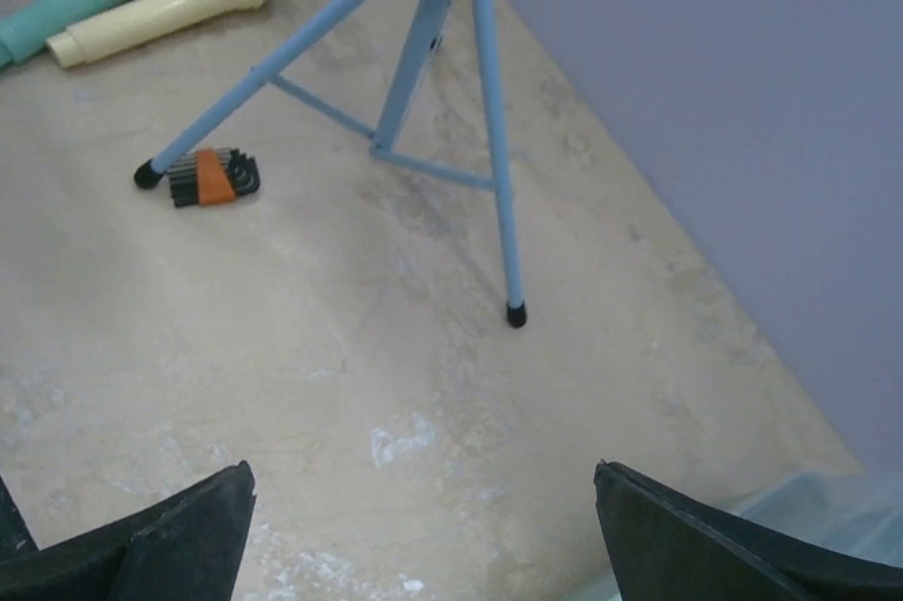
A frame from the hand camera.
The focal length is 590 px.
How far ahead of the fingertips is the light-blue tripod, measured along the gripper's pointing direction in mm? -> 395
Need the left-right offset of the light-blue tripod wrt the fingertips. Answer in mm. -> right 1
